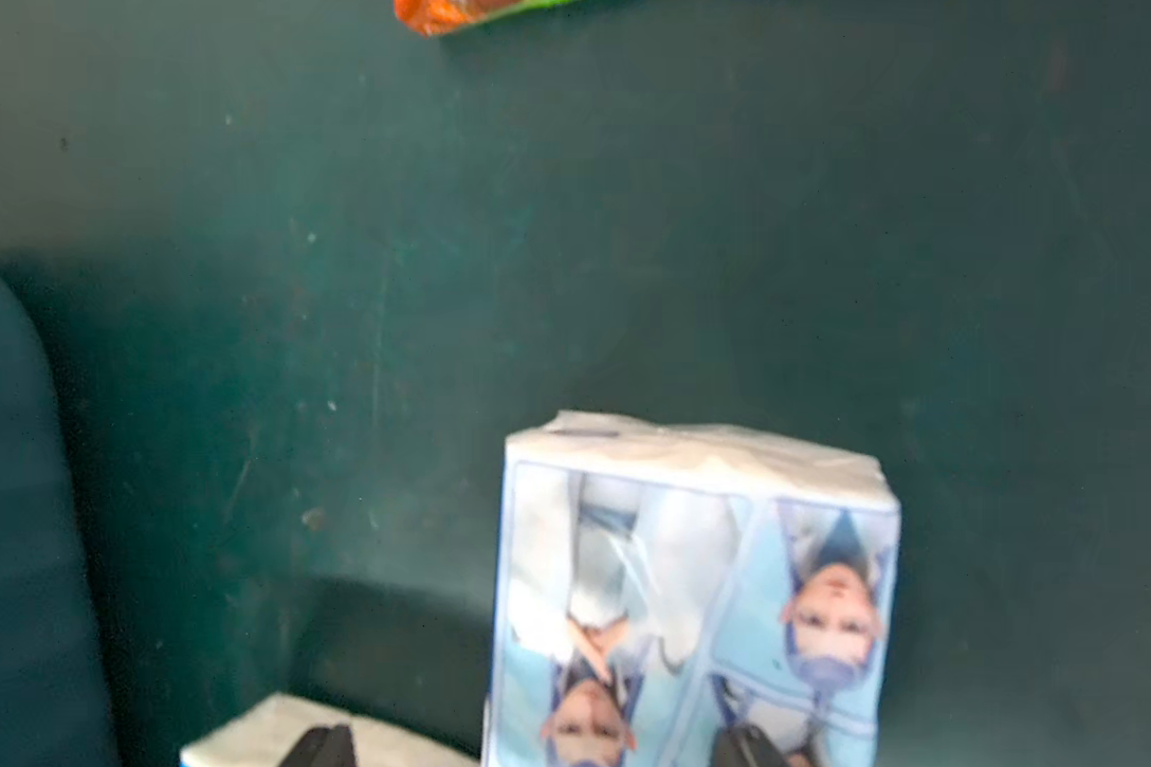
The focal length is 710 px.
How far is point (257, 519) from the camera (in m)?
0.15
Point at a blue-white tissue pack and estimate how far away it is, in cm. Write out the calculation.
Position in the image: (694, 601)
Opposite edges: (489, 709), (876, 740)
Apparent size = √((876 - 489)² + (740 - 709)²) = 388 px
True size ≈ 4.8 cm
Distance = focal length · true size / apparent size = 710 · 4.8 / 388 = 8.8 cm
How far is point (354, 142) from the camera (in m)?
0.14
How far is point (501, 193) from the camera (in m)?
0.13
